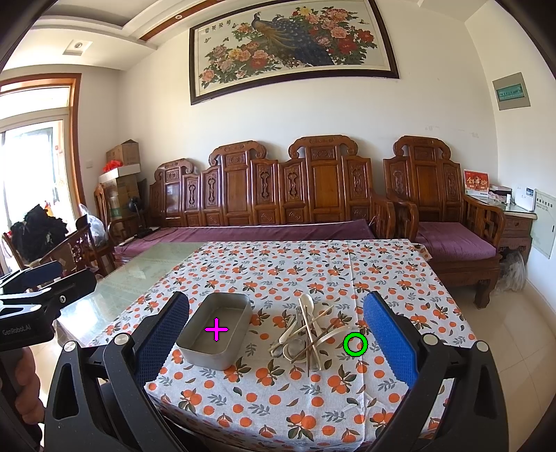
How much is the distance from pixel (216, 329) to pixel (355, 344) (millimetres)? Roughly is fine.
333

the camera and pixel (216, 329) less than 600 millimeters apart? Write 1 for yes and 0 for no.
1

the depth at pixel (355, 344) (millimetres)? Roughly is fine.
392

